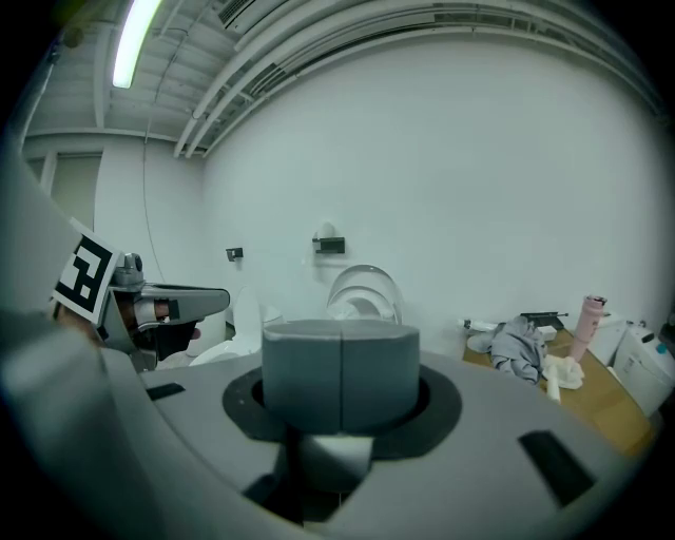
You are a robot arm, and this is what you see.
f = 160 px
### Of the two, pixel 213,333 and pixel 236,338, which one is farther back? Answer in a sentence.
Pixel 213,333 is deeper.

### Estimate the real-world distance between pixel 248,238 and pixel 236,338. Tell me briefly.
About 90 centimetres, straight-line.

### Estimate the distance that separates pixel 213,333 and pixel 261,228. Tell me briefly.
131 centimetres or so.

